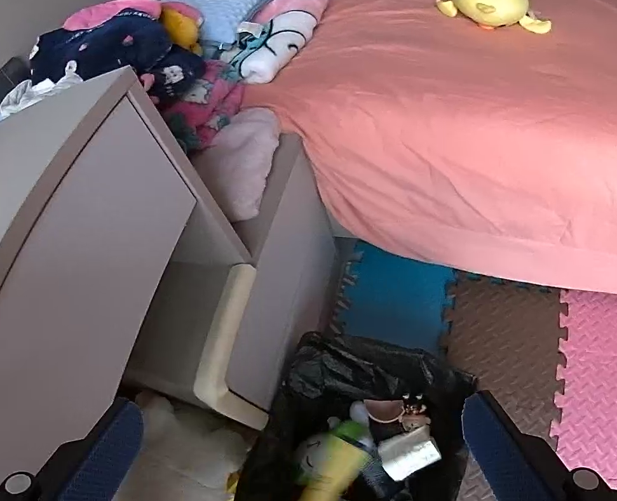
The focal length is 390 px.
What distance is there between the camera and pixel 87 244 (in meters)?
0.27

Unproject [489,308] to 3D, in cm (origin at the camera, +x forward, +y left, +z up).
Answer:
(82.1, -41.6, -12.5)

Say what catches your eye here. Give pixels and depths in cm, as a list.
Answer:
- foam puzzle-mat floor (613,408): 60.7 cm
- pink sheet (525,116): 53.8 cm

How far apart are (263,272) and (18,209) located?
39.0cm

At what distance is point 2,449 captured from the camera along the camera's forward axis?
183mm

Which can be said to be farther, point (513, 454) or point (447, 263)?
point (447, 263)

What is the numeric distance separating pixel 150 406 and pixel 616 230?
0.93m

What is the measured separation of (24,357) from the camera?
0.701ft

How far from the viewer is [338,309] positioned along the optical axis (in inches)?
36.44

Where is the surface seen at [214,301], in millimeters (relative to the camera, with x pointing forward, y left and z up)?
(509, 126, -68)

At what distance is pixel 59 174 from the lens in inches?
9.43

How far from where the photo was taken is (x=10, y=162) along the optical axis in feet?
0.87

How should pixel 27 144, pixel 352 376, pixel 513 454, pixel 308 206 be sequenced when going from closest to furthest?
pixel 513 454, pixel 27 144, pixel 352 376, pixel 308 206

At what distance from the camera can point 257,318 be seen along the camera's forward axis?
558mm

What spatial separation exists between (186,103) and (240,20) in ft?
0.89

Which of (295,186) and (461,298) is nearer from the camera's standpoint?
(295,186)

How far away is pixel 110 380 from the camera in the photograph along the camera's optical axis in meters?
0.30

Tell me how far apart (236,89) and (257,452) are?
2.088 feet
